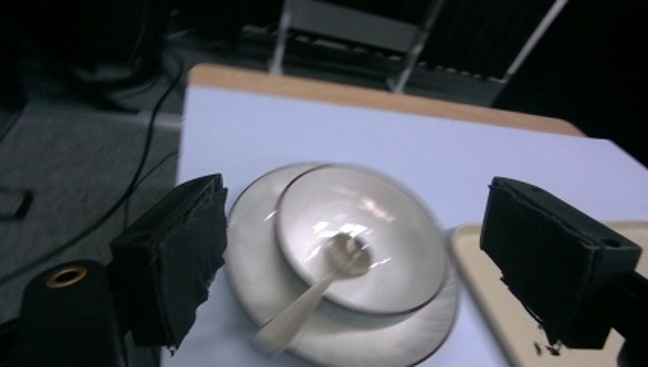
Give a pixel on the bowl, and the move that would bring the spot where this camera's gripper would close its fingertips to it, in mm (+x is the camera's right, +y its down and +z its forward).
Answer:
(359,236), offset (17, 31, 131)

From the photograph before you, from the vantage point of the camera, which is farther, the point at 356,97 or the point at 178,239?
the point at 356,97

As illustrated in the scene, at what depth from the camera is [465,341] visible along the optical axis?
0.828 ft

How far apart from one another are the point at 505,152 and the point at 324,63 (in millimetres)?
1724

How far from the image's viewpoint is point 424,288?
20.2 centimetres

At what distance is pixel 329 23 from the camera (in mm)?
1705

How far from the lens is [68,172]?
0.995 meters

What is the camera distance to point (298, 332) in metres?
0.190

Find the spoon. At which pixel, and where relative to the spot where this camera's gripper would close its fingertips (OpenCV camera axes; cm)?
[306,302], offset (-1.9, 5.5, 6.2)

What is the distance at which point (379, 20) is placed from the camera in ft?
5.662

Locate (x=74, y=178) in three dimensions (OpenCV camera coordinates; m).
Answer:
(-0.751, -0.018, 0.988)

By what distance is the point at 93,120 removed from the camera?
3.848ft

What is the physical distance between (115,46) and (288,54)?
38.46 inches

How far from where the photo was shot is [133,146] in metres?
1.142

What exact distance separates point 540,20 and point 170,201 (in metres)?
2.956

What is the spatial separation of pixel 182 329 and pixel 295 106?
0.379 meters

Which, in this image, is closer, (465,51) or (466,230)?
(466,230)

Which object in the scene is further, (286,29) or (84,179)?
(286,29)

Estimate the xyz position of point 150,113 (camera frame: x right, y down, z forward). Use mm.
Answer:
(-672, -271, 1278)
